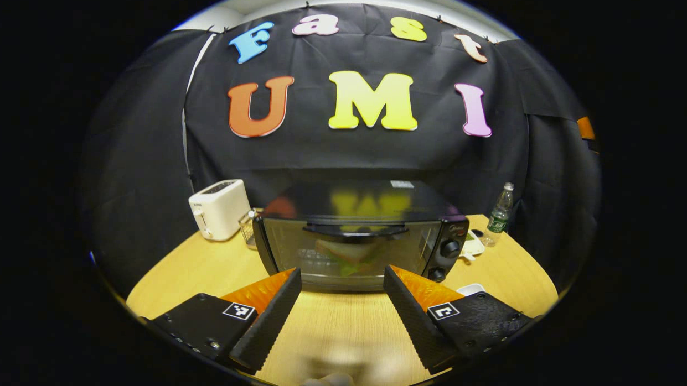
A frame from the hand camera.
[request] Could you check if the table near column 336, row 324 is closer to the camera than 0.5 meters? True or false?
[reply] true
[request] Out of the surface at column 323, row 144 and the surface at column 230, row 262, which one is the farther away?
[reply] the surface at column 323, row 144
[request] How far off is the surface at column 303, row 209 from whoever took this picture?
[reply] 0.253 meters
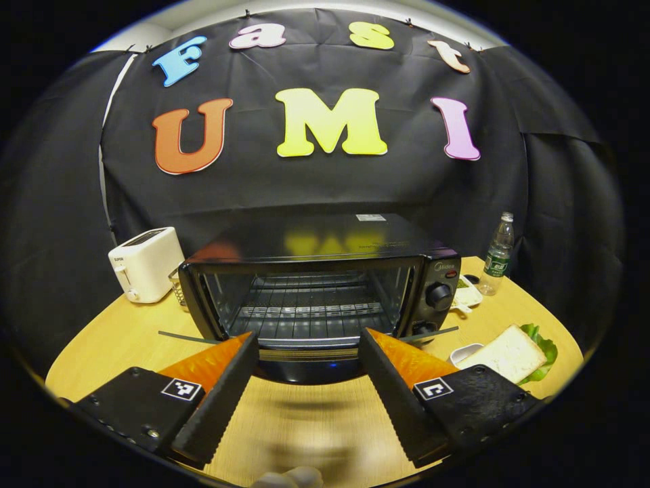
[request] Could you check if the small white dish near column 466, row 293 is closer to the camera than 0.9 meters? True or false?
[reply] true
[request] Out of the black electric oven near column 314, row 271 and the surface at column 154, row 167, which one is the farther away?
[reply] the surface at column 154, row 167
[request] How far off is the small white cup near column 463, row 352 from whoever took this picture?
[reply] 0.229 meters
